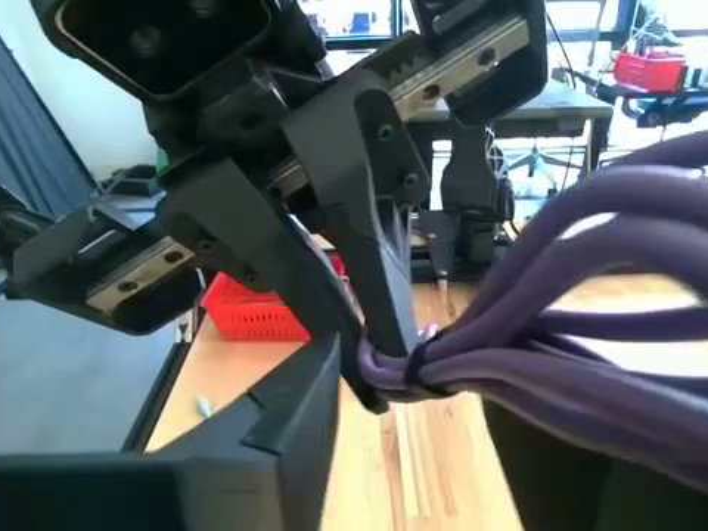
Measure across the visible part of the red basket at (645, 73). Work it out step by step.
Real size ≈ 27.8 cm
Edge pixels: (614, 69), (678, 74)
Size in pixels = √((678 - 614)² + (74 - 69)²) = 64 px
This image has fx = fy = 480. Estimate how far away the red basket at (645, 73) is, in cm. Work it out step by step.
Distance from the camera = focal length × real size / size in pixels = 480 × 27.8 / 64 = 208.5 cm
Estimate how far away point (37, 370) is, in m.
1.859
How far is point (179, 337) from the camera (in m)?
0.569
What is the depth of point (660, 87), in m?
2.061
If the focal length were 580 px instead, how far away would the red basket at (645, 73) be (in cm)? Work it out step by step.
Distance from the camera = focal length × real size / size in pixels = 580 × 27.8 / 64 = 251.9 cm
